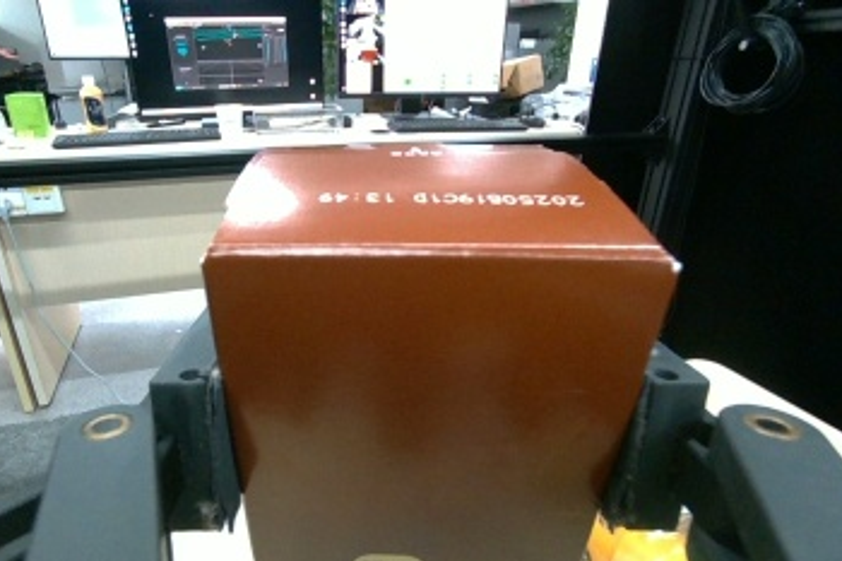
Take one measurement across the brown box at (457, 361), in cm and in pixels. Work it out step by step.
True size ≈ 4.9 cm
Opposite edges: (220, 361), (645, 361)
Size in pixels = 645 - 220 = 425 px
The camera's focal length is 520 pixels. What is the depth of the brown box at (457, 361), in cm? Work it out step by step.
Distance = focal length * true size / size in pixels = 520 * 4.9 / 425 = 6.0 cm
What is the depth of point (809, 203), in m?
1.031
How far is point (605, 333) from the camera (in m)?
0.058
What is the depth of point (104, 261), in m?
1.411
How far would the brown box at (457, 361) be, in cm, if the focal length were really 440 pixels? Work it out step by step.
Distance = focal length * true size / size in pixels = 440 * 4.9 / 425 = 5.1 cm
